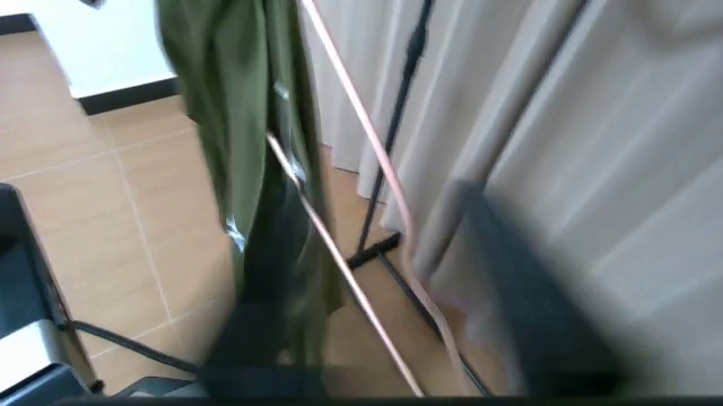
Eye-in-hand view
**Question:** Guess how far the point at [179, 302] is from the lens. A rough figure will do. Answer in a sentence.
**Answer:** From where the picture was taken, the point at [179, 302] is about 1069 mm away.

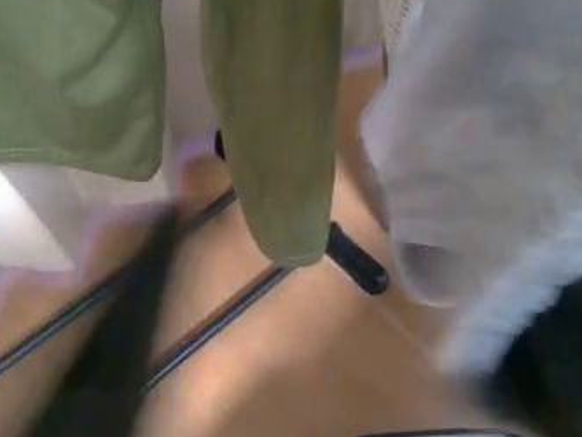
**Question:** Guess how far the point at [313, 411] is from the lens. A rough figure will do. Answer in a sentence.
**Answer:** From where the picture was taken, the point at [313, 411] is about 776 mm away.

